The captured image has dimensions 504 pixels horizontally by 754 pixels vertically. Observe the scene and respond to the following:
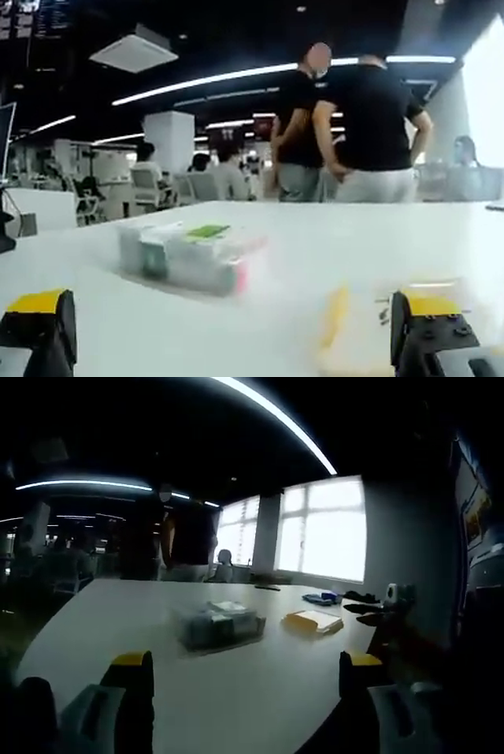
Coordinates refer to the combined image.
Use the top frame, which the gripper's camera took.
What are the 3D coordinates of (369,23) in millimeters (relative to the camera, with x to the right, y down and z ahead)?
(1610, -2151, 2905)

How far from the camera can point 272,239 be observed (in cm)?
60.6

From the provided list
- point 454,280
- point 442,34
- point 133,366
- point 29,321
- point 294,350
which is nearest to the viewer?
point 29,321

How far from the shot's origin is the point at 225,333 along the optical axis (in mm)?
242

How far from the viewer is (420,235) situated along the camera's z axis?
0.544 metres

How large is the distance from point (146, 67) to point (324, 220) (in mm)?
3685

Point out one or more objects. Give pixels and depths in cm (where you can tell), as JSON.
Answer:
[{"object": "clear storage box", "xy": [188, 252]}, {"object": "white table", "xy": [216, 364], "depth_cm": 19.3}, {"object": "yellow-edged lid", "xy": [364, 332], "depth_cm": 19.9}]

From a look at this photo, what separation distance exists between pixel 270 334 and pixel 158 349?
107mm

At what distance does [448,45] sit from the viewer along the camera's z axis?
3035mm

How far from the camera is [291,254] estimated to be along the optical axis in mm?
500

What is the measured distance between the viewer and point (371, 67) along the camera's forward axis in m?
1.238

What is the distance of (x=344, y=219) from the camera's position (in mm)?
799

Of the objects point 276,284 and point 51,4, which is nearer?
point 276,284

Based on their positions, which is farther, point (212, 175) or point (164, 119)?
point (164, 119)

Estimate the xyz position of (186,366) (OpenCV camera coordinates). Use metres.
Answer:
(-0.051, 0.150, 0.186)

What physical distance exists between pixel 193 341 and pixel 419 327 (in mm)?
213

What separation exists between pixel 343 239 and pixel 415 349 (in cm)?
54.4

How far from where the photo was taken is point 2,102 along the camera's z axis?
0.626m
